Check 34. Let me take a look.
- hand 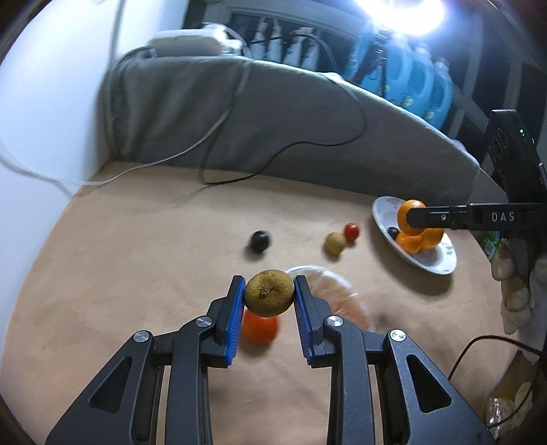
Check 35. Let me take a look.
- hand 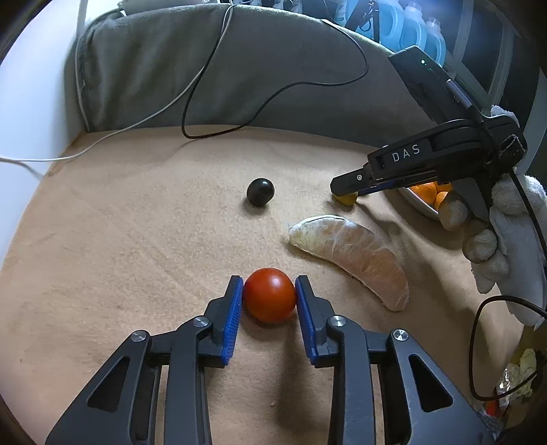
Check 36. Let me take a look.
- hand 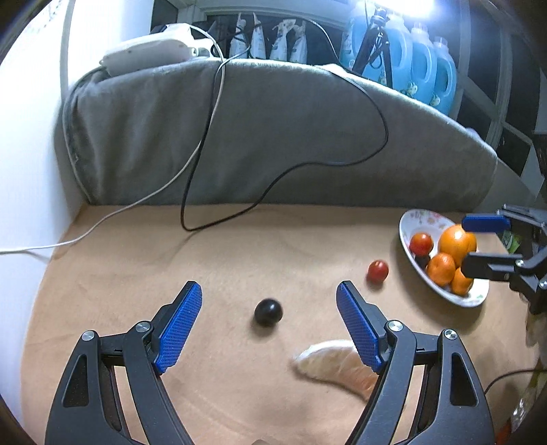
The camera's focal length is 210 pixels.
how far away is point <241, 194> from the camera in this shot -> 28.1 cm
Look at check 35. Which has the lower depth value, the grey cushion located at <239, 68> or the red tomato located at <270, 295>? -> the red tomato
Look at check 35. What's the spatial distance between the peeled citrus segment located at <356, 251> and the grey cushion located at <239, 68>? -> 26.2 cm
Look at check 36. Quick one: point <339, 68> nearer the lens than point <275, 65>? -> no
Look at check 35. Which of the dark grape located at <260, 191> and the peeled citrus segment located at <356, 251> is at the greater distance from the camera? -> the dark grape
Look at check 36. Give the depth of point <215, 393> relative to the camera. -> 11.6 cm
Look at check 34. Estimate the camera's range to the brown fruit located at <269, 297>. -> 10.1 cm
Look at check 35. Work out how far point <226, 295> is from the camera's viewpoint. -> 9.6 cm
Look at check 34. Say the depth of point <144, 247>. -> 19.5 cm
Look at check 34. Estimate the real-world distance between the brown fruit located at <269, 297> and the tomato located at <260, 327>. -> 5.7 cm
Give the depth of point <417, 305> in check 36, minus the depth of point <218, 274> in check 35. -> 4.9 cm
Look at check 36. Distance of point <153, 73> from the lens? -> 16.0 cm
